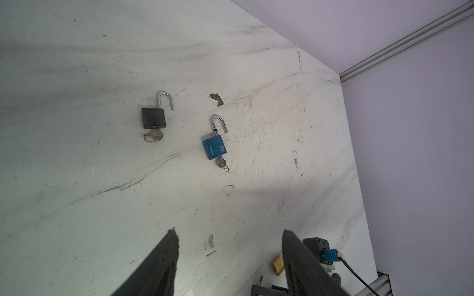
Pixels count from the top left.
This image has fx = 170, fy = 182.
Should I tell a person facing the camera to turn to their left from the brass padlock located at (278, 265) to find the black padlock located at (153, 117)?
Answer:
no
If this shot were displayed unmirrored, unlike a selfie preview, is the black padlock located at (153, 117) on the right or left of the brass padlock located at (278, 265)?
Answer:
left
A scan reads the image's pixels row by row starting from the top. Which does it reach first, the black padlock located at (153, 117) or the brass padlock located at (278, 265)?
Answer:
the black padlock
